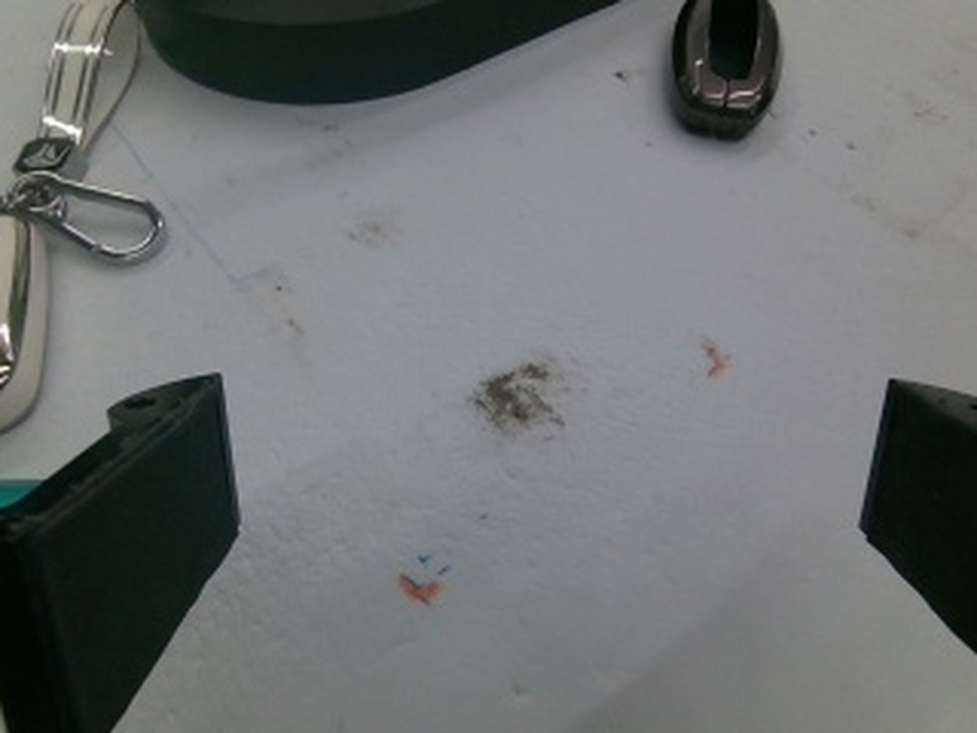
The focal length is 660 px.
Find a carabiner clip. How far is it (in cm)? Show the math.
Location: (38, 193)
Edge pixels: (3, 196), (159, 238)
Size in the image = √((159 - 3)² + (238 - 196)²) = 162 px
Actual size ≈ 4.6 cm
Depth = focal length × actual size / size in the image = 660 × 4.6 / 162 = 18.7 cm
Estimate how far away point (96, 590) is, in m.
0.06
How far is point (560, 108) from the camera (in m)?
0.24
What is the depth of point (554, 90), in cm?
25.1
